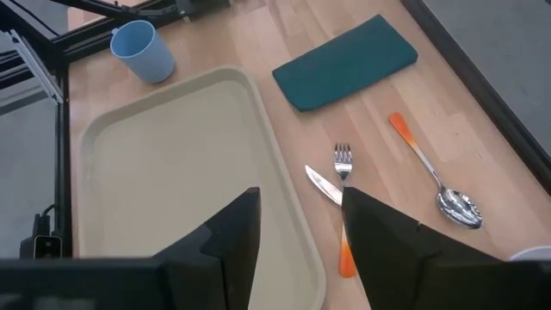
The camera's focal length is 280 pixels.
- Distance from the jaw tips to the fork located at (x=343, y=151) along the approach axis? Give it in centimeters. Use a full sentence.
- For the fingertips to be even with the fork located at (x=343, y=151), the arm must advance 31.5 centimeters.
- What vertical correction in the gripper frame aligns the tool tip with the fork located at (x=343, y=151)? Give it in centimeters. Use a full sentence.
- In the gripper's own frame, the vertical correction needed to align with the fork located at (x=343, y=151) is 9.6 centimeters down.
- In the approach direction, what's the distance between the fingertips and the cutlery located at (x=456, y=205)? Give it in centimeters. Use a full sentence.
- Ignoring sideways offset, the cutlery located at (x=456, y=205) is ahead of the fingertips along the gripper's pointing direction by 23.0 centimeters.
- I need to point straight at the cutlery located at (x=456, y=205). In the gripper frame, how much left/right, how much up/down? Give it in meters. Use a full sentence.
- In the gripper's frame, pointing the fingers straight at the cutlery located at (x=456, y=205) calls for a shift of 0.236 meters right and 0.142 meters down.
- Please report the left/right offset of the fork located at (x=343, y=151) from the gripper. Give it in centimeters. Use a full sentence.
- In the left-right direction, the fork located at (x=343, y=151) is displaced from the claw by 9.7 centimeters right.
